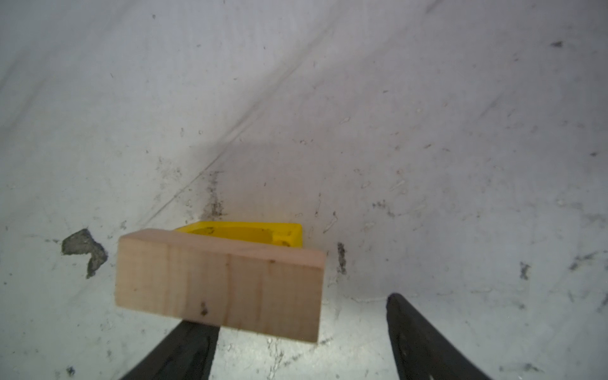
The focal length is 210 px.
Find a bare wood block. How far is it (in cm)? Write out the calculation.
Position in the image: (216, 281)
Edge pixels: (116, 268), (321, 297)
Span in the image = √((321 - 116)² + (297 - 268)²) = 207 px
Physical span ≈ 7.4 cm
Distance = focal length · physical span / span in the image = 210 · 7.4 / 207 = 7.5 cm
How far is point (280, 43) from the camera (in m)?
0.112
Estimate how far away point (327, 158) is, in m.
0.111
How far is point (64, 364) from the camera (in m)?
0.134
